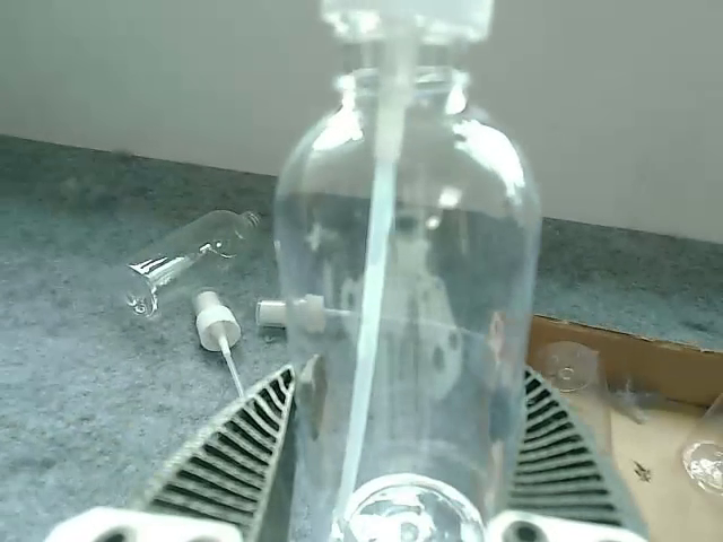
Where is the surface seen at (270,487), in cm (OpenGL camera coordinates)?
(-2.4, -4.9, -11.7)

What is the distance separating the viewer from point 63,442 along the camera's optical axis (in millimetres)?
254

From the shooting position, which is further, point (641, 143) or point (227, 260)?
point (641, 143)

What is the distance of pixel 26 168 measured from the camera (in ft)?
1.527

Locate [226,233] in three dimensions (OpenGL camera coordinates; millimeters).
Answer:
(-123, 31, -419)

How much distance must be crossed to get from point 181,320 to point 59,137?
29.2 centimetres

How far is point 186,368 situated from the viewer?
0.302 meters

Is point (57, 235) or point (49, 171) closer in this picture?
point (57, 235)

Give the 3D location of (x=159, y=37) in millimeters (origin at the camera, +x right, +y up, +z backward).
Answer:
(-182, 197, -431)

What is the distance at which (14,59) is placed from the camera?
0.453 meters

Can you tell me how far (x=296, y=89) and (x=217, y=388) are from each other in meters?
0.275

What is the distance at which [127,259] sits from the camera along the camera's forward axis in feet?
1.242

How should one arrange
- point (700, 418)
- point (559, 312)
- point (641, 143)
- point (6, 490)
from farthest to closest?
1. point (641, 143)
2. point (559, 312)
3. point (700, 418)
4. point (6, 490)

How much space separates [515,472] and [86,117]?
0.510 m

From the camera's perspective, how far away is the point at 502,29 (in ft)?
1.310

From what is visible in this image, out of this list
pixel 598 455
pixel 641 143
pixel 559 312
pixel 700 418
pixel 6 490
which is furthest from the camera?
pixel 641 143

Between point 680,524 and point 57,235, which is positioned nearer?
point 680,524

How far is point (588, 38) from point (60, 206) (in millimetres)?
445

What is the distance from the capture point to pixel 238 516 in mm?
108

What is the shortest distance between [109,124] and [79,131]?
3.3 cm

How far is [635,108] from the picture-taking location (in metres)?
0.423

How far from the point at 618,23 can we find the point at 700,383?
0.879ft

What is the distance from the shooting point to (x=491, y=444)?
0.133 m
